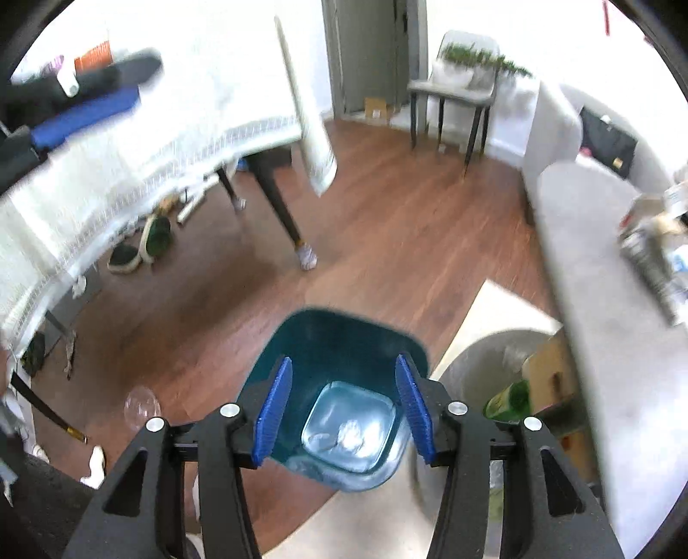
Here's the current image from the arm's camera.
**Question:** Which is nearest the camera out of the crumpled silver wad at (353, 432) and the teal trash bin at (344, 340)?
**Answer:** teal trash bin

**Question:** I'm trying to figure out if the green bottle at (508, 400) or the surface at (323, 90) is closer to the camera. Which?
**Answer:** green bottle at (508, 400)

**Question:** Quick one: depth of the surface at (354, 160) (cm)?
**Answer:** 131.0

**Question:** Tell me the distance between the camera and the surface at (381, 283). Use cm.
**Answer:** 77.1

**Question:** Estimate the distance that separates the green bottle at (508, 400) and the crumpled silver wad at (353, 432). Use cm.
**Answer:** 32.6

**Question:** Checking: how far is the surface at (179, 135) from my camera right now (cm)?
**Answer:** 31.0

**Question:** Guess how far the surface at (452, 381) is from the lens. Use cm.
**Answer:** 44.3

**Question:** Between the surface at (276, 379) and the surface at (370, 512), which is further from where the shot was taken?
**Answer:** surface at (370, 512)

